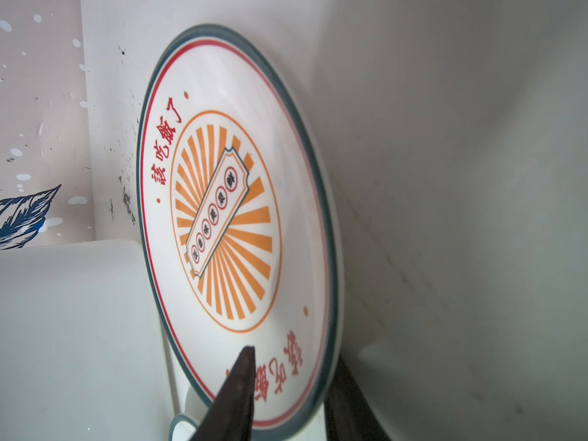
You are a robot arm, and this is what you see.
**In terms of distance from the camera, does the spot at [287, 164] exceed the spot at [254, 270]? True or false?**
false

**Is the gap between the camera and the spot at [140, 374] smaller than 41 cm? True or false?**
true

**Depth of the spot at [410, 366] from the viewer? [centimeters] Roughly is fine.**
~7 cm

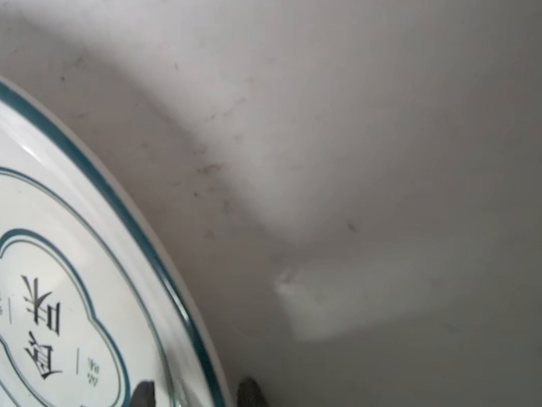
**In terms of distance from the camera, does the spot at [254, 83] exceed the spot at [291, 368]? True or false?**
false

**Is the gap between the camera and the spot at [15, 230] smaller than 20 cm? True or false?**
true

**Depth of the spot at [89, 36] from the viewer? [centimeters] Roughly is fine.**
~7 cm

